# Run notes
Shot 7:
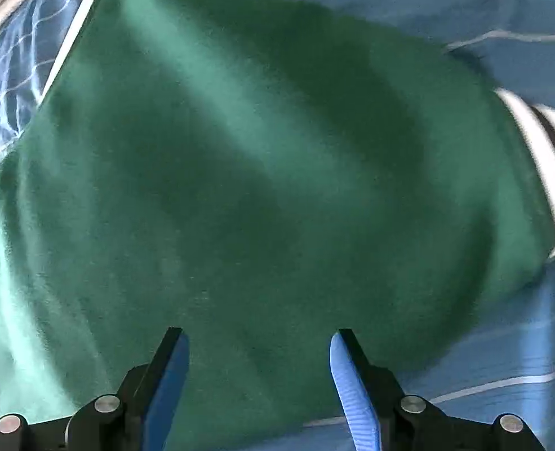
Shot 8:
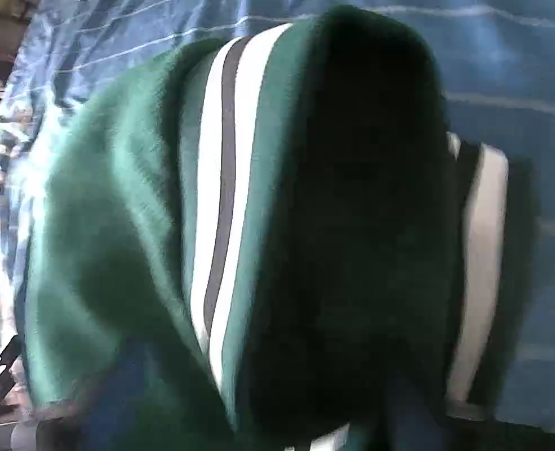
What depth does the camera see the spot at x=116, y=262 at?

10.2 cm

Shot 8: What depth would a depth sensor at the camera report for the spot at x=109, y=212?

10.5 cm

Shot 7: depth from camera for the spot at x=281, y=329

14.9 cm

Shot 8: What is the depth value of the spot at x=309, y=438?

8.3 cm

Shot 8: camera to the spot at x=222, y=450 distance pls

9.0 cm

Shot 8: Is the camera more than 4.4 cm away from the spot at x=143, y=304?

Yes

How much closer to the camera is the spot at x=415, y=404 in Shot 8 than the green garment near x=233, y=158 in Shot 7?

9.1 cm

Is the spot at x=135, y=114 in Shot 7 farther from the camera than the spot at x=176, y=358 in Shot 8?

Yes

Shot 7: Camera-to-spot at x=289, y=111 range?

14.3 cm

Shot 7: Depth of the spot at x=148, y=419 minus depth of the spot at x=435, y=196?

-7.5 cm

